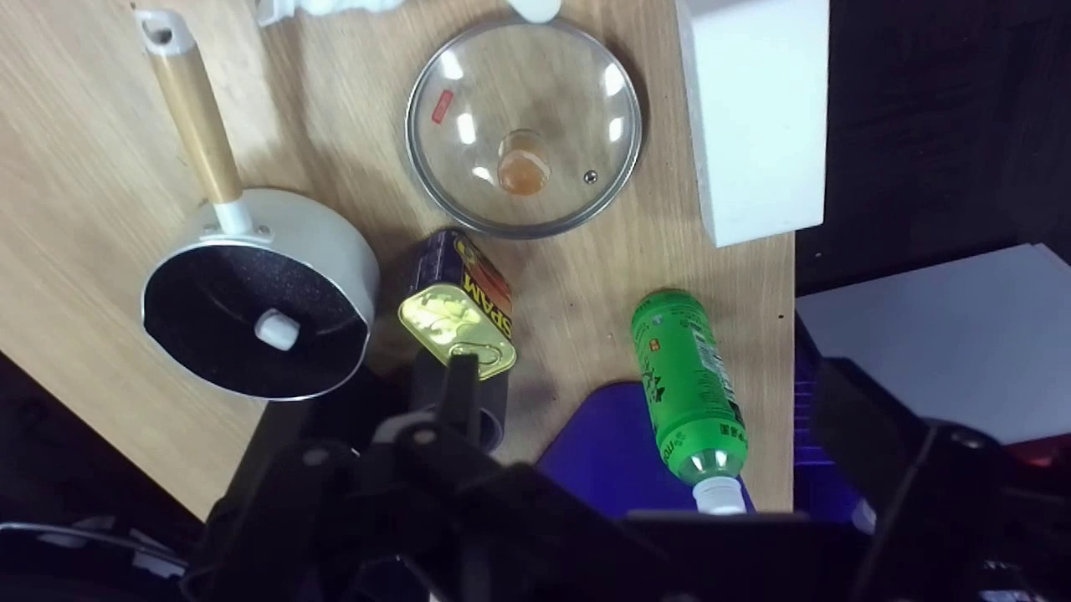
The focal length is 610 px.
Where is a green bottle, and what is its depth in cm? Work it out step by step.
Pixel: (697, 423)
Edge pixels: (650, 414), (733, 393)
Apparent size = sqrt((733 - 650)^2 + (414 - 393)^2) = 86 px
Physical size: about 6.3 cm
Depth = focal length * physical size / apparent size = 610 * 6.3 / 86 = 44.7 cm
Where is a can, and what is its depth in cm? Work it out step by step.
Pixel: (455, 310)
Edge pixels: (418, 263), (515, 360)
Apparent size = sqrt((515 - 418)^2 + (360 - 263)^2) = 137 px
Physical size: about 10.5 cm
Depth = focal length * physical size / apparent size = 610 * 10.5 / 137 = 46.8 cm
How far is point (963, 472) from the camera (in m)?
0.102
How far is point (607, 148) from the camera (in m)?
0.440
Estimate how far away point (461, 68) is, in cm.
40.3
